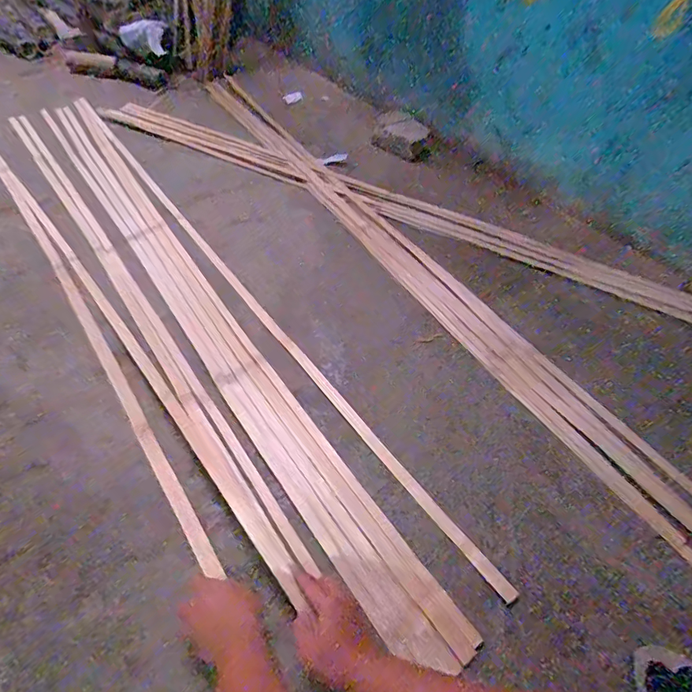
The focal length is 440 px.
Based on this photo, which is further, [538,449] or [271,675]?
[538,449]

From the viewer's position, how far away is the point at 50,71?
1496 millimetres

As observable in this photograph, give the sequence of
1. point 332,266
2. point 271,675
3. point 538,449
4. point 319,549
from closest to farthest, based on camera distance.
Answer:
point 271,675
point 319,549
point 538,449
point 332,266

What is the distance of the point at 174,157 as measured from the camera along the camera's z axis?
4.015 feet

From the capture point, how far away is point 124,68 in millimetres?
1514

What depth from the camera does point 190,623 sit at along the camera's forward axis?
21.40 inches

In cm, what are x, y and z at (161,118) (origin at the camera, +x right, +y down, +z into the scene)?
(-56.4, -69.4, 134.4)

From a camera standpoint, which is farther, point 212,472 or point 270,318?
point 270,318

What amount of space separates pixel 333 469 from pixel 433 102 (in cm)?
90.4

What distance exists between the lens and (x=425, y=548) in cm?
63.3

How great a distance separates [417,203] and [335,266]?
278mm

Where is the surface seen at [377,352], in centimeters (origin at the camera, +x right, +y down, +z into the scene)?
(6.0, 1.3, 84.7)

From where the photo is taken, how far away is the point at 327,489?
0.684 metres

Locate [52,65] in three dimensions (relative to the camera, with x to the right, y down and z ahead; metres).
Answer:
(-1.022, -0.978, 1.533)

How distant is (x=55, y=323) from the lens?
84.9 cm

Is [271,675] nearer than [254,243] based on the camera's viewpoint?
Yes

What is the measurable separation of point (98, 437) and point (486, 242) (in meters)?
0.852

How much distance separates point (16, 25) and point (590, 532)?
2413 mm

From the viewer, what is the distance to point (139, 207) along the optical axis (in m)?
1.084

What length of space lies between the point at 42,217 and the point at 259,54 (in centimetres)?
81.8

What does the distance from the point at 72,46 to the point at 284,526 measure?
1.870 meters

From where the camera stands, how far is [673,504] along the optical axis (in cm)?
65.7

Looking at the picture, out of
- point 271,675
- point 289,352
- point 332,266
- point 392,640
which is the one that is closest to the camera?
point 271,675
